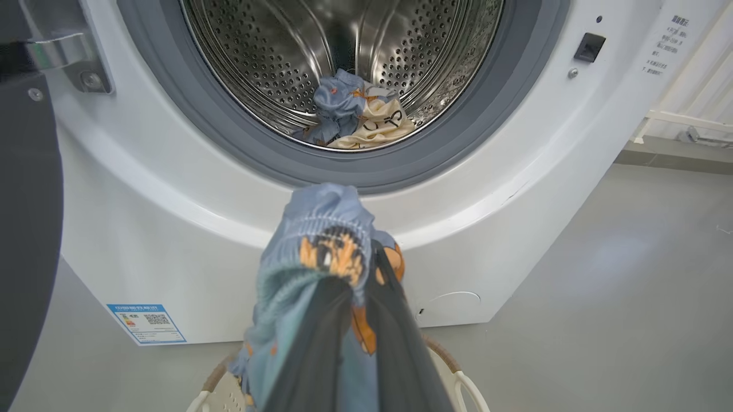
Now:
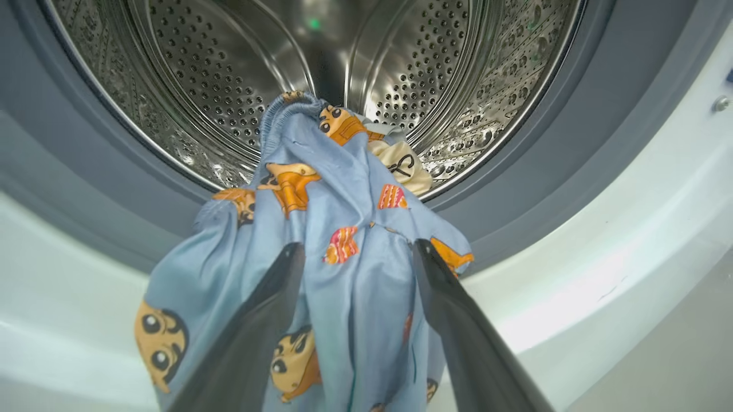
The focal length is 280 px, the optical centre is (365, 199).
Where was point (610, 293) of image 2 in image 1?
[516, 188]
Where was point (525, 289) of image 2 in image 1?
[462, 185]
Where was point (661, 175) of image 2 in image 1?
[543, 111]
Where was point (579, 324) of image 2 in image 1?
[498, 209]
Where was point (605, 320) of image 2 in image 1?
[517, 208]
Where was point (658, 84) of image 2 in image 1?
[524, 56]
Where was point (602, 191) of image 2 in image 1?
[501, 121]
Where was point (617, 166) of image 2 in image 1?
[506, 105]
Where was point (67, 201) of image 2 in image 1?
[225, 121]
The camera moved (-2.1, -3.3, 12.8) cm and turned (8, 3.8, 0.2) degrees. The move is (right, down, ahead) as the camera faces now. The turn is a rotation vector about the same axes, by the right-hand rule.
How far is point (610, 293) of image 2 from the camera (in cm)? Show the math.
Match in image 1: (516, 188)
Lens distortion: too large to triangulate
Depth by eye ≈ 17.9 cm
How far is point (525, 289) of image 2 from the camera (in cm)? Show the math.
Match in image 1: (462, 185)
Lens distortion: small
Corrected for the turn = (462, 185) rotated by (-8, -3.8, -0.2) degrees = (442, 224)
Shift in x = 442 - 525 = -83 px
Pixels from centre = 442 - 365 = 77 px
Depth = (focal length × move right - pixels from centre × move ahead) / shift = (280 × (-2.1) - 77 × 12.8) / (-83) = (-588 - 985.6) / (-83) = -1573.6 / (-83) = 19.0 cm
